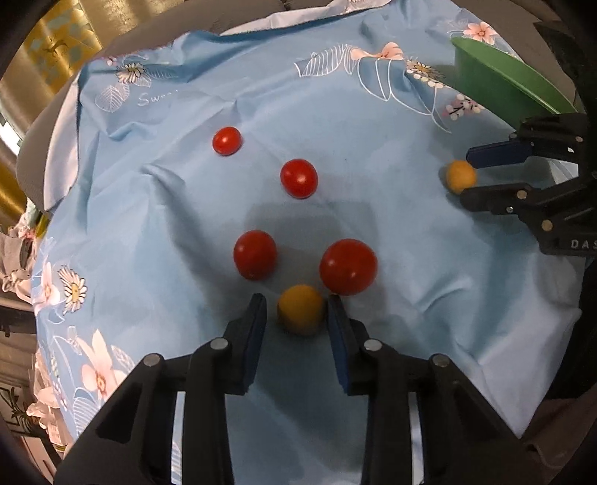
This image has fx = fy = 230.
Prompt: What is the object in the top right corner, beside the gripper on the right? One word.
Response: Bowl

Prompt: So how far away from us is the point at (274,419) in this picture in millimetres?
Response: 99 mm

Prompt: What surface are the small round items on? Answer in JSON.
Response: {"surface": "light blue floral cloth"}

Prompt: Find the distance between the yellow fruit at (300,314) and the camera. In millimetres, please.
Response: 109 mm

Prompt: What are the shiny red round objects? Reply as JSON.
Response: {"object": "tomatoes"}

